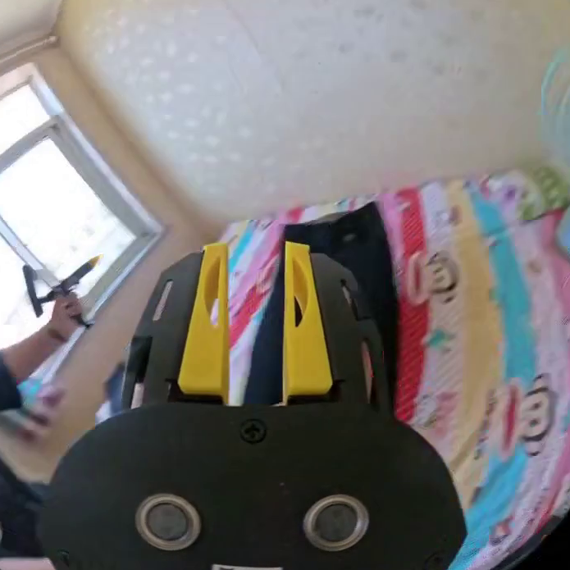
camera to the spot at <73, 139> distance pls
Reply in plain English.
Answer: Around 104.8 centimeters.
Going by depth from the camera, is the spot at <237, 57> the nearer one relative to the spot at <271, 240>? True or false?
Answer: True
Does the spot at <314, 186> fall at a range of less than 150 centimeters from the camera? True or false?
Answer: True
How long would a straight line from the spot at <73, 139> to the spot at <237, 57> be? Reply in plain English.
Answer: 152.3 centimeters or so.
